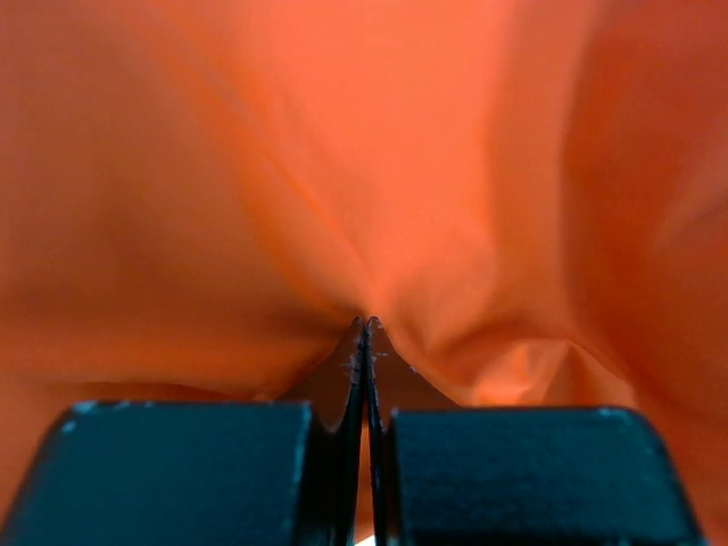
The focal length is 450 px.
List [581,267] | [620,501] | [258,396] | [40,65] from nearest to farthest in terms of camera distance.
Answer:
[620,501] → [40,65] → [258,396] → [581,267]

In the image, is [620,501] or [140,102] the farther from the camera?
[140,102]

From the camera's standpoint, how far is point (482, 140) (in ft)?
0.48

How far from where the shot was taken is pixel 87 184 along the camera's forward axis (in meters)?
0.11

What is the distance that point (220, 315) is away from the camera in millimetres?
127

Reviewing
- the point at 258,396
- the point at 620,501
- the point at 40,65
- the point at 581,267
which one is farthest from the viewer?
the point at 581,267

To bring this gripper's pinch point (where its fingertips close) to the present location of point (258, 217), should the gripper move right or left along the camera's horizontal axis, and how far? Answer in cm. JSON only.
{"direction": "left", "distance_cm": 2.8}

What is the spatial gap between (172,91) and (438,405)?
0.329 ft

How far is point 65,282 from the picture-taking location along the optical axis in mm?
111

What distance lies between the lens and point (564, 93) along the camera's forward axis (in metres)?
0.15

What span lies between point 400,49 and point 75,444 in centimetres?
13.4

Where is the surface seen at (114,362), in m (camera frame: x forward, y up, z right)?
(0.119, -0.022, -0.069)

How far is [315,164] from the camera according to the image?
12.9 cm

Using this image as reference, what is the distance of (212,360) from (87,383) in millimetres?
32

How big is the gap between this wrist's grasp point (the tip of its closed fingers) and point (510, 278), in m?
0.06

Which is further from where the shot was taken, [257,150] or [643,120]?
[643,120]

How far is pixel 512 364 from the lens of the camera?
16.2cm

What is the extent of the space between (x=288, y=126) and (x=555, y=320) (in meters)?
0.12

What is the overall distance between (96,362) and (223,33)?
0.307ft

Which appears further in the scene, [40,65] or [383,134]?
[383,134]

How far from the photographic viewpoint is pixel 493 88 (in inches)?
5.71

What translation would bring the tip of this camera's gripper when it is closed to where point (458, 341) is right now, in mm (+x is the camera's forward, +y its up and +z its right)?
(8, -4, 36)

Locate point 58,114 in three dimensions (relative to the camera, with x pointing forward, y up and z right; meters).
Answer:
(0.102, 0.040, -0.073)

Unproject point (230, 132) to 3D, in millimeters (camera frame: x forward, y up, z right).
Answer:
(118, 41, -36)

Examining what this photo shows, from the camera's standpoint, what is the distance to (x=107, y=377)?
118 millimetres

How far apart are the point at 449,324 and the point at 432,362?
0.01 m
